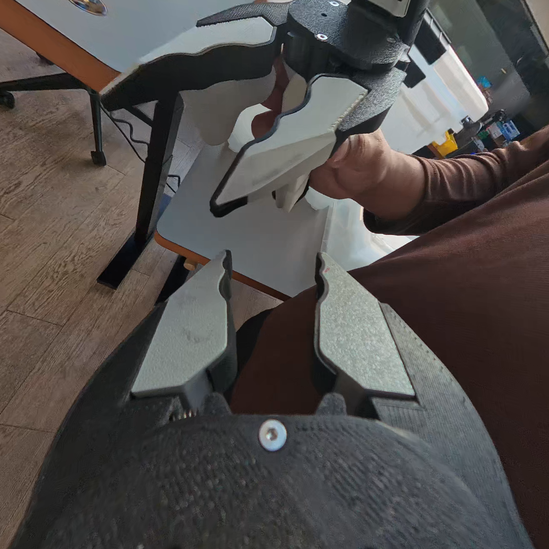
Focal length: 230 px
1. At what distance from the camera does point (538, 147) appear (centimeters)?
Around 24.6 centimeters.
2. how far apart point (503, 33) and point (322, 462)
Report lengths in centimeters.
Close to 782.7 centimeters.
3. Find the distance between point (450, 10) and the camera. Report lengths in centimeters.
Estimated at 441.0 centimeters.
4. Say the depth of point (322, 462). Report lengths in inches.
Maybe 1.8 inches.
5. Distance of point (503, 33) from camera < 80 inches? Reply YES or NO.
NO.
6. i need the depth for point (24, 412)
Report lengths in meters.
0.705 meters, roughly.
